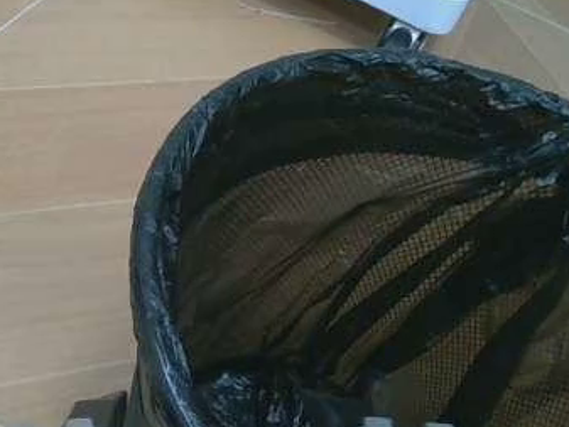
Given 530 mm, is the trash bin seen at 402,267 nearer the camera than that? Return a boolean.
true
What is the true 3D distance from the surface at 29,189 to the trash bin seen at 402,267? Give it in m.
About 0.310 m.
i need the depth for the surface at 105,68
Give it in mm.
That's 629 mm.
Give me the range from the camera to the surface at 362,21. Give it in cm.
Maybe 80.5 cm.
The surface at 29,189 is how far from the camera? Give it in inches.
It's roughly 20.2 in from the lens.
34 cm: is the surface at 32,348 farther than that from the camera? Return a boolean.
true
